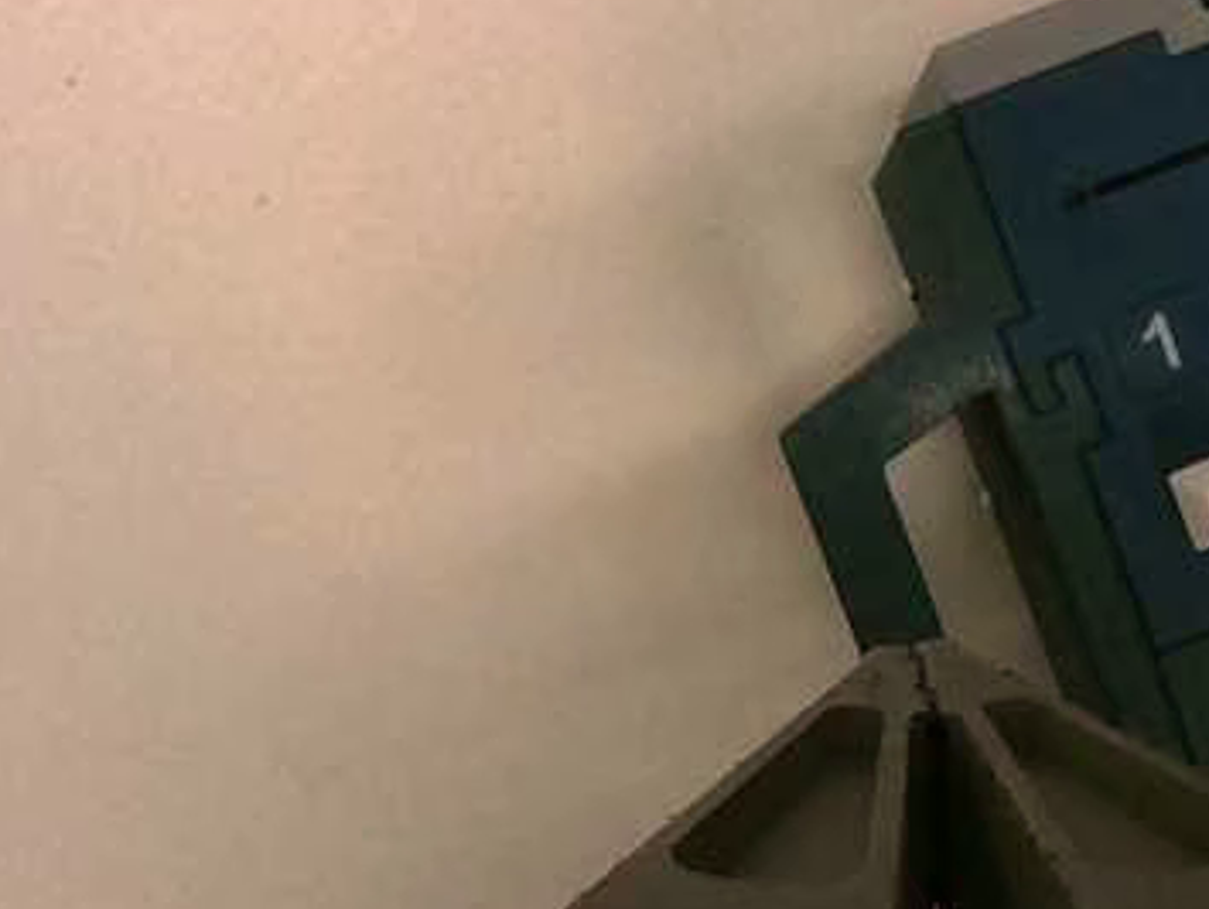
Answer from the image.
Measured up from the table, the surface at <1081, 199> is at 86 mm.
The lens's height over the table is 337 mm.
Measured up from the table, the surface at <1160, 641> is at 86 mm.
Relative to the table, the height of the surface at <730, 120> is 0 mm.
